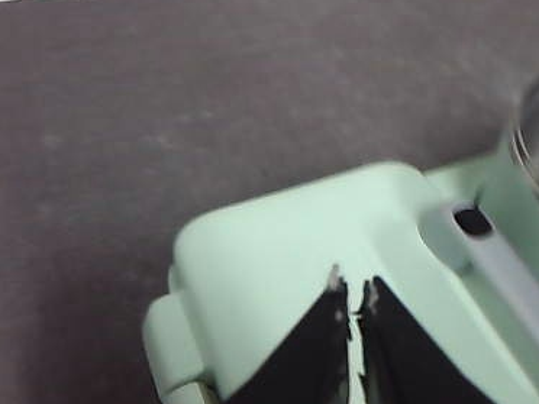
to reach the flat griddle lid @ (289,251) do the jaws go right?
No.

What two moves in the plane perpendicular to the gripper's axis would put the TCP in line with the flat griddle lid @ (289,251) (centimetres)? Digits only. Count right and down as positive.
[-3.8, 11.3]

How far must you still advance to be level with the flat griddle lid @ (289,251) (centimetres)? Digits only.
20.6

